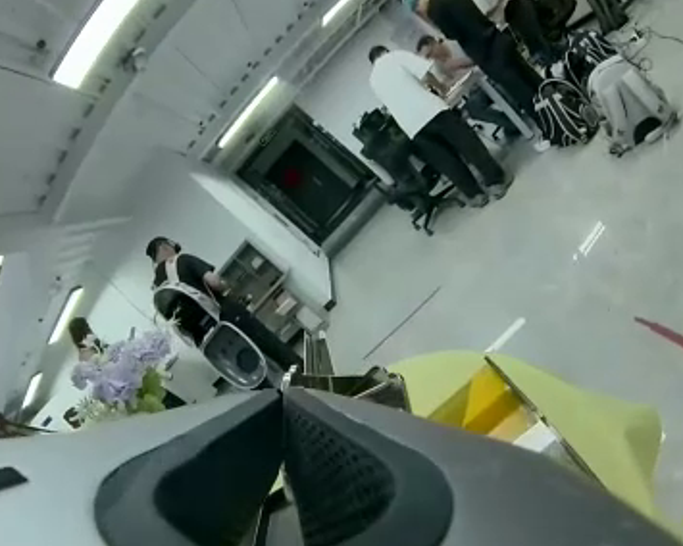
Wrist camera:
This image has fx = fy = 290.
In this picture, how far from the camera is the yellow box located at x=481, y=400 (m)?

about 0.285 m

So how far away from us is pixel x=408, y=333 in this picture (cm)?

about 194.9 cm

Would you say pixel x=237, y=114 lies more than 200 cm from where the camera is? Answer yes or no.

yes

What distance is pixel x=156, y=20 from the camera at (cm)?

about 147.6 cm

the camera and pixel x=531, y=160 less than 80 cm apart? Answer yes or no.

no

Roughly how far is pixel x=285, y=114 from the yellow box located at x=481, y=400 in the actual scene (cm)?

about 521.2 cm

